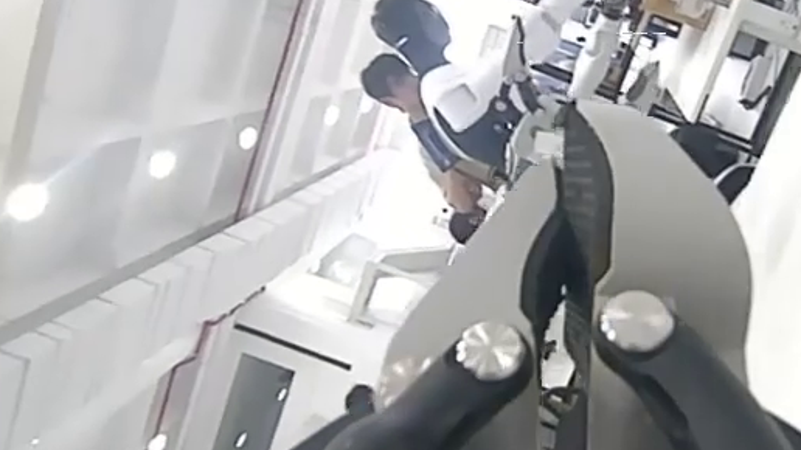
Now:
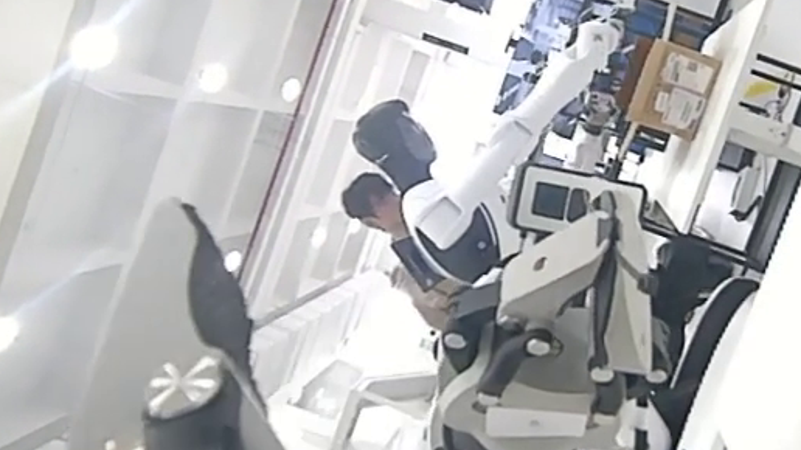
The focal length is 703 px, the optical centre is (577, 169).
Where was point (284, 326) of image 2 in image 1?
[302, 200]
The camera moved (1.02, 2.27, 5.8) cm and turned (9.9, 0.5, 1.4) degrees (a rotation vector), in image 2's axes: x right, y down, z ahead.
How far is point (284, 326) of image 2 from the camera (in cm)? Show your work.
Same point in image 1: (302, 200)
Lens distortion: small
Without the rotation = (302, 200) rotated by (-9.9, -0.5, -1.4) degrees = (291, 331)
Disparity in x = 291 - 284 = 7 px, too small to triangulate
Depth ≈ 541.7 cm
